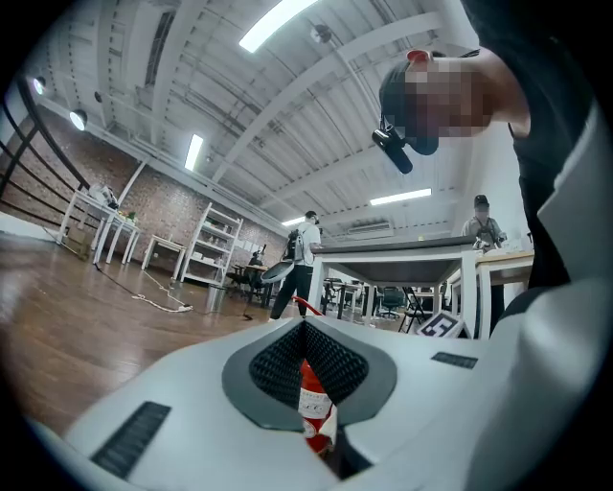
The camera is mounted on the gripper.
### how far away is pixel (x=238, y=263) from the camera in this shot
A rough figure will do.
14 ft

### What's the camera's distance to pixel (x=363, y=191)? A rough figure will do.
11 ft

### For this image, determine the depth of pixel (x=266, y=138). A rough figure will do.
8 ft

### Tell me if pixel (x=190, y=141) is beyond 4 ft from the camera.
yes

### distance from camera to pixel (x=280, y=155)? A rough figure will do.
9 ft

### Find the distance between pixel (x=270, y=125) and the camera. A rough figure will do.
7 ft

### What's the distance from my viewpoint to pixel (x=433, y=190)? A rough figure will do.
9 ft

